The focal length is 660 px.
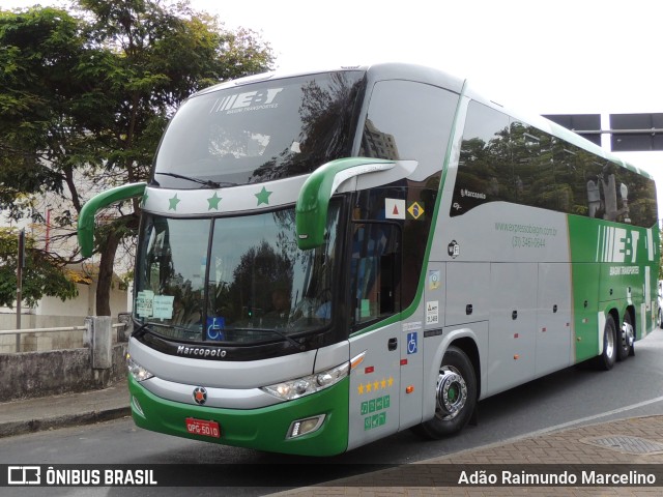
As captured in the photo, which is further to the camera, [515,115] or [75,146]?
[75,146]

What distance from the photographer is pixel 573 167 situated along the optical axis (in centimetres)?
1075

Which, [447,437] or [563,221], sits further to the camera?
[563,221]

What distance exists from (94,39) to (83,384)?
713 cm

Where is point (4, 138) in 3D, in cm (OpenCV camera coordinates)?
(-618, -209, 1240)

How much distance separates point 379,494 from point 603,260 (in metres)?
8.14

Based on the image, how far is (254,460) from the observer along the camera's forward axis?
6750mm

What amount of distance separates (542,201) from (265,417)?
5.71 metres

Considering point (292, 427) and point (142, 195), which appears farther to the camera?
point (142, 195)

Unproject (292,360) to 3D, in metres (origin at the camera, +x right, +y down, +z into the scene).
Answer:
(-0.32, 0.94, 5.47)

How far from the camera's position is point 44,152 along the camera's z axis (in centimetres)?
1340

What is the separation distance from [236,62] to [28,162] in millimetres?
4956

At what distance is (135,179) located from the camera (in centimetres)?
1427

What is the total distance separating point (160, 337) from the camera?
616 cm

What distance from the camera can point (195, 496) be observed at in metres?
5.64

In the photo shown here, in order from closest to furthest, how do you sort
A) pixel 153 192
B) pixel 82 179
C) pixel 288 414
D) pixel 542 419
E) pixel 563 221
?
1. pixel 288 414
2. pixel 153 192
3. pixel 542 419
4. pixel 563 221
5. pixel 82 179

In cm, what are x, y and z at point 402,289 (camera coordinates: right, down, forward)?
(69, 40, 639)

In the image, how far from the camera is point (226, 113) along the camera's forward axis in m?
6.60

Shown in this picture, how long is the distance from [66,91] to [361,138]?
984 cm

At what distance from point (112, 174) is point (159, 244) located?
9.06m

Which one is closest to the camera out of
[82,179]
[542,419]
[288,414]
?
[288,414]

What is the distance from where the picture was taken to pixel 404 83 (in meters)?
6.69

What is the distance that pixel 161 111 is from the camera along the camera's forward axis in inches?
581
